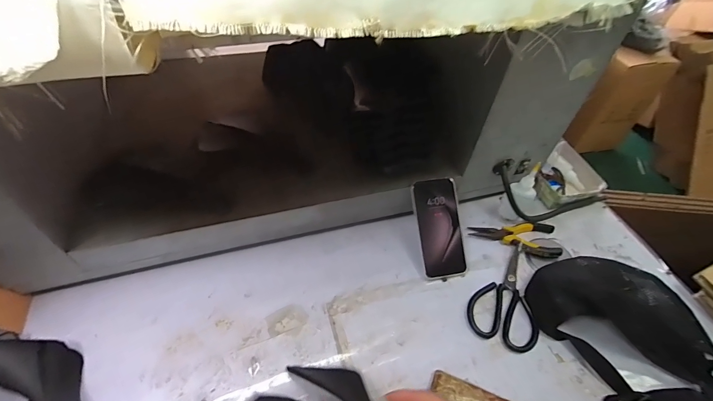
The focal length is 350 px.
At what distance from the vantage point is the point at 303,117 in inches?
24.32

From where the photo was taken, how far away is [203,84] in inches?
28.23

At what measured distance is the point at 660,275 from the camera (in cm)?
59.2

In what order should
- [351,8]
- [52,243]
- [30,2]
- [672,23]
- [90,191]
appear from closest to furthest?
[30,2], [351,8], [52,243], [90,191], [672,23]

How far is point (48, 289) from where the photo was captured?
524 mm

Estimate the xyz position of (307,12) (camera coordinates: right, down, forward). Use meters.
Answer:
(-0.040, -0.151, 0.284)

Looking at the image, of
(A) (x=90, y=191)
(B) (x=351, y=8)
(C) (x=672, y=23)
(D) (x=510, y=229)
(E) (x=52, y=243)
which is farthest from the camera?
(C) (x=672, y=23)

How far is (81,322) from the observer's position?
0.506 metres

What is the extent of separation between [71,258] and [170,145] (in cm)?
22.4

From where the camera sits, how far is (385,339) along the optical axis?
517 millimetres

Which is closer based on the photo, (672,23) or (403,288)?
(403,288)

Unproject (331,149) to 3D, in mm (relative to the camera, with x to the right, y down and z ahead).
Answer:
(-43, -87, 599)

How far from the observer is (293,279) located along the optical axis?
1.865 ft

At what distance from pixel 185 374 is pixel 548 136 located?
663 mm

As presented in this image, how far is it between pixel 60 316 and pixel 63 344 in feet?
0.202

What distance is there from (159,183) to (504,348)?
57.1 cm

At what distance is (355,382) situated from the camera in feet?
1.485

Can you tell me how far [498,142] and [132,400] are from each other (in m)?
0.634

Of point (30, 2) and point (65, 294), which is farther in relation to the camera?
point (65, 294)

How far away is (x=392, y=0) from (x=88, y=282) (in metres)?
0.589

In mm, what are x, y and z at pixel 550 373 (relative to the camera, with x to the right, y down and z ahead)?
(273, 244, 498)

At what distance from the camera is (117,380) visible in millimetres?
459

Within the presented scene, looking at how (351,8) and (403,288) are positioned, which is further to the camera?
(403,288)
